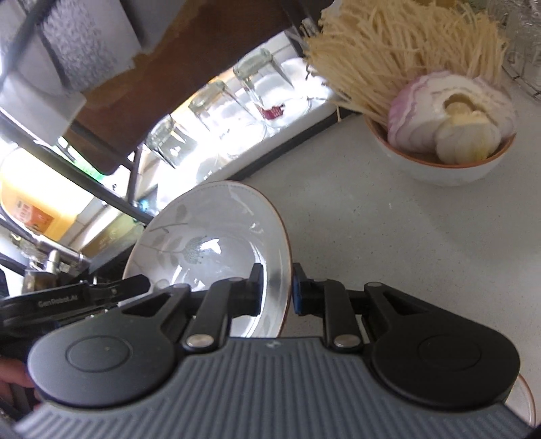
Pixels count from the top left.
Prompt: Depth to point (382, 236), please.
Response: 0.184 m.

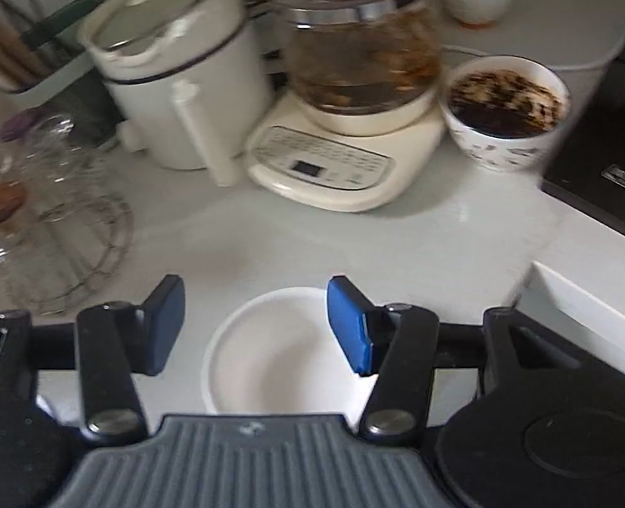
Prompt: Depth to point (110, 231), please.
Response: 0.461 m.

